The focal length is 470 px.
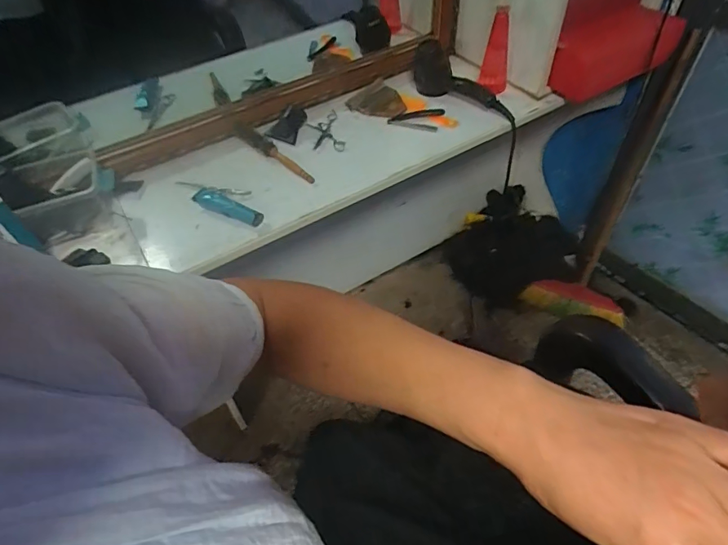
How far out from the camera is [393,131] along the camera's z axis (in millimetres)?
1067

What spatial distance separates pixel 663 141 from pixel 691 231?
296 mm

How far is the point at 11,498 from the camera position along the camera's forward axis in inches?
6.26

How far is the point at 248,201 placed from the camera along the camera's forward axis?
3.016 ft

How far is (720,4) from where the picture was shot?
1.05 m

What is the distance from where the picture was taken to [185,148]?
100.5cm

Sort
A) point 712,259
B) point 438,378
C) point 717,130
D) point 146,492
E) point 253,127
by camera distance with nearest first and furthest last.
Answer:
point 146,492
point 438,378
point 253,127
point 717,130
point 712,259

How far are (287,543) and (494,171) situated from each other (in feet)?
5.20

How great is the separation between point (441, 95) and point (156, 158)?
0.66 m

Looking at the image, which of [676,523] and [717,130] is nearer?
[676,523]

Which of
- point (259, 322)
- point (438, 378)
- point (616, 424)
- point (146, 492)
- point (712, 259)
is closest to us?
point (146, 492)

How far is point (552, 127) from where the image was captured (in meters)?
1.57

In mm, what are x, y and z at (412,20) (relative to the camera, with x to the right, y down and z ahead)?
(147, -760, 1414)

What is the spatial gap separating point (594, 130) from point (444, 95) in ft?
2.21

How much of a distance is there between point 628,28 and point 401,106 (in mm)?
522

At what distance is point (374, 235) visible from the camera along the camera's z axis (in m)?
1.47

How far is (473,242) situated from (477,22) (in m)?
0.88

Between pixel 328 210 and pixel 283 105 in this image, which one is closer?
pixel 328 210

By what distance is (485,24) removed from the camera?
1.11 m

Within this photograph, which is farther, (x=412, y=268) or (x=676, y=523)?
(x=412, y=268)

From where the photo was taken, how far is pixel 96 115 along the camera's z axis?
1.10 m

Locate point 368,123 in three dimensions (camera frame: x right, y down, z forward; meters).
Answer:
(0.010, -0.342, 1.077)

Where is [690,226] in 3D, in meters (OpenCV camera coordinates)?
(0.970, -0.137, 1.395)
